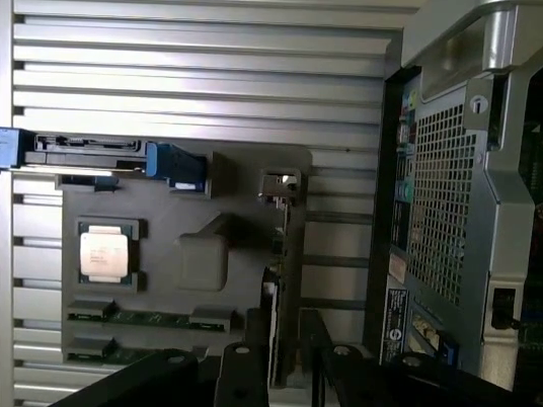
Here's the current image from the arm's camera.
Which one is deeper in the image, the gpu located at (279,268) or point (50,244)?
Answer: Point (50,244).
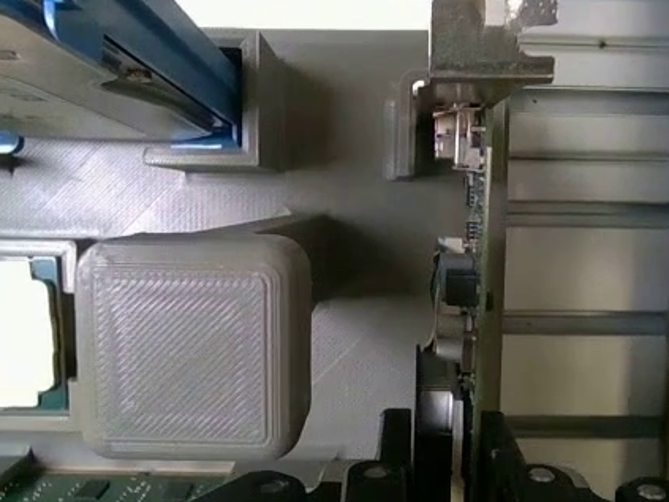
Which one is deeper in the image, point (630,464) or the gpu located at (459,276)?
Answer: Point (630,464).
